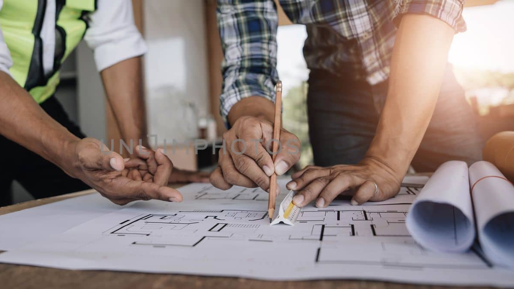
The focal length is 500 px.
front-most of point [43, 184], point [430, 7]: Point [430, 7]
Euclidean distance point [445, 17] to the wooden pencil near [276, 146]: 30.1cm
point [430, 7] distance from point [444, 35]: 4.5cm
the wooden pencil near [276, 146] depth: 62.0cm
distance camera to point [444, 35]: 68.3cm
